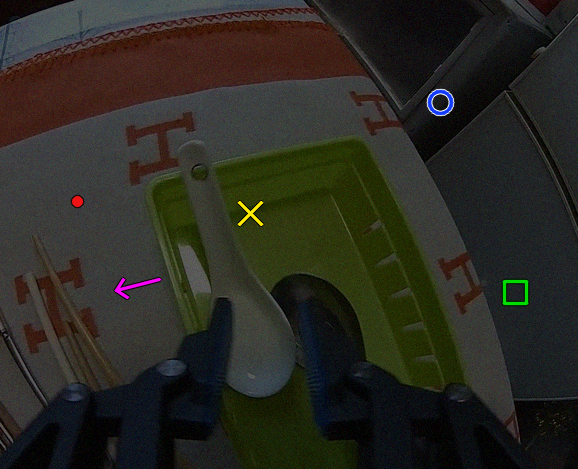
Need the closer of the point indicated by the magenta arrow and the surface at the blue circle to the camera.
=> the point indicated by the magenta arrow
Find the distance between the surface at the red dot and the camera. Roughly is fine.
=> 0.16 metres
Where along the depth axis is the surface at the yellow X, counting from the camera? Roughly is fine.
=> 0.18 metres
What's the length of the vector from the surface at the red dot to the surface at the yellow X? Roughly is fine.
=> 0.10 metres
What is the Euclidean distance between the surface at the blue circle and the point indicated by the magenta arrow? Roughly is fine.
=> 0.58 metres
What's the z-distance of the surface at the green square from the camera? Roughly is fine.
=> 0.46 metres
